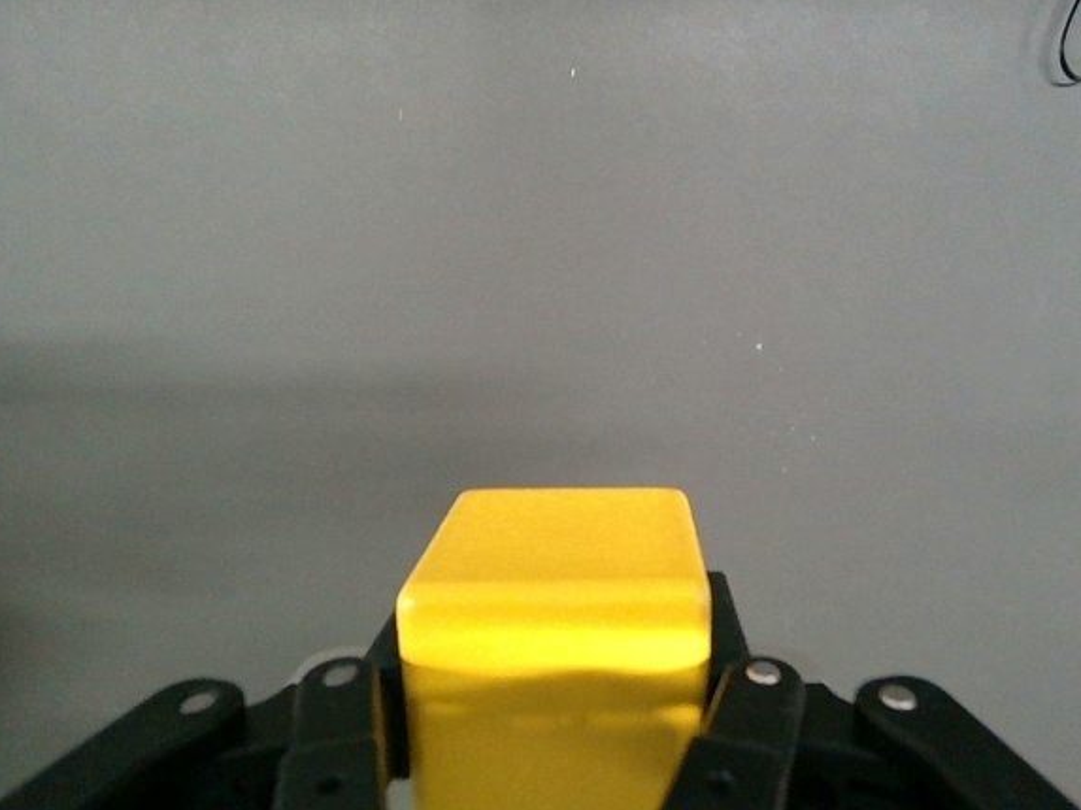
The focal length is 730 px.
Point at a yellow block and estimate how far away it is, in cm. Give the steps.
Pixel: (553, 608)
Edges: (400, 650), (708, 650)
Span in pixels = 708 - 400 = 308 px
True span: about 4.6 cm
Distance from the camera = focal length * true span / span in pixels = 730 * 4.6 / 308 = 10.9 cm
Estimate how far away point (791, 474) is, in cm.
57.1
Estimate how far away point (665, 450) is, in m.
0.566
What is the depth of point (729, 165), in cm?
51.0
